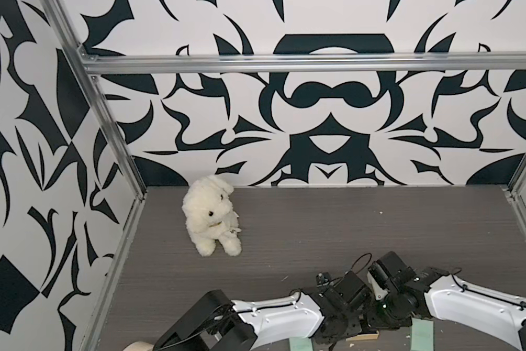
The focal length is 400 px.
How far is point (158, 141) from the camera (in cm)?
113.6
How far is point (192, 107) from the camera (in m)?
1.057
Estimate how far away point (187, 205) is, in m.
0.933
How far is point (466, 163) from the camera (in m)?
1.215
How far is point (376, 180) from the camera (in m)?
1.262
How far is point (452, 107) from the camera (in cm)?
106.0
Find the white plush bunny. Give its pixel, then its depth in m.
(210, 218), 0.941 m
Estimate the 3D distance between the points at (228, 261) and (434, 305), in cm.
59.9
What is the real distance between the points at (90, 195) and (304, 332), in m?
0.723
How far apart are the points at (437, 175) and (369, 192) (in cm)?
21.6
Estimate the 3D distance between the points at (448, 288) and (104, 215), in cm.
91.8
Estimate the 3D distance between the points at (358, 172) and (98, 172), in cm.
73.6
